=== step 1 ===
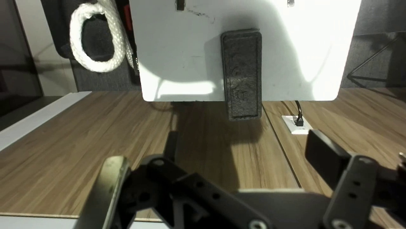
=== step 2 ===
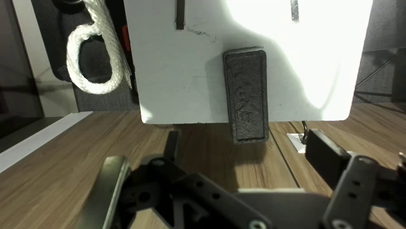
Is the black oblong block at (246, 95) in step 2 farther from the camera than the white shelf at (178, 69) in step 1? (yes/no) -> No
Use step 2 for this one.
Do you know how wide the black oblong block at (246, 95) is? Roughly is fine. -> 2 inches
